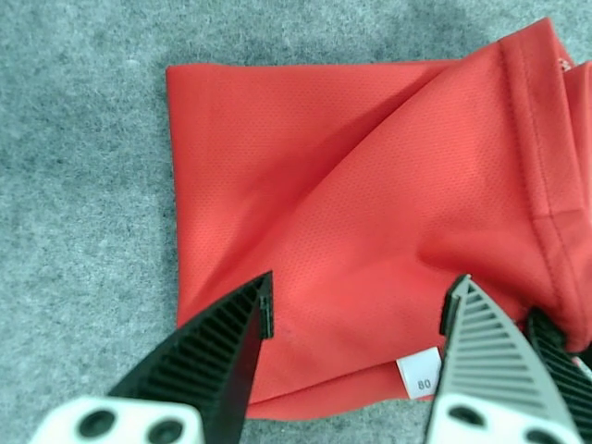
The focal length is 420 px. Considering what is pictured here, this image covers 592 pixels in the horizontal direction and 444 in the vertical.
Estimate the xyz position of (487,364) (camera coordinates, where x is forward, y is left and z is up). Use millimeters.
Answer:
(86, -40, -30)

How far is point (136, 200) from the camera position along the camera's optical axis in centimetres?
17.0

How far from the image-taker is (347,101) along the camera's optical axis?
157 millimetres

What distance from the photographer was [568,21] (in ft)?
0.593

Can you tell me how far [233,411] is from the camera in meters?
0.091

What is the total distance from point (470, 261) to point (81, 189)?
15.0 cm

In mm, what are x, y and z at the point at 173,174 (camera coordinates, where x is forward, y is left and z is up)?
(162, 44, 17)

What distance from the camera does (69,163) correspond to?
0.165 metres

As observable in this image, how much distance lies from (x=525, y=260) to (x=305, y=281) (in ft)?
0.246

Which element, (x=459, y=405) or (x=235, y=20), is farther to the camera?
(x=235, y=20)

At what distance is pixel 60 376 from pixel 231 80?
5.52 inches

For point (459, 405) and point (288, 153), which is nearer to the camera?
point (459, 405)

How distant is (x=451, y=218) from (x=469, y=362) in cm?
7.3

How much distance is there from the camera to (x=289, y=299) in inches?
5.95

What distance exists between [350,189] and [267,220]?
3.3 cm

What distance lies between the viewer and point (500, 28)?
17.8cm

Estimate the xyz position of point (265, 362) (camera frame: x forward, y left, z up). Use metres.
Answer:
(0.156, 0.008, -0.053)

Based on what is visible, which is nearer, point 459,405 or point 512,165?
point 459,405

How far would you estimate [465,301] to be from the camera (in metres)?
0.107

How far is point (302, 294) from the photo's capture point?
0.497 feet

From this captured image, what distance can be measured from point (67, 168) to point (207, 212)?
0.194ft
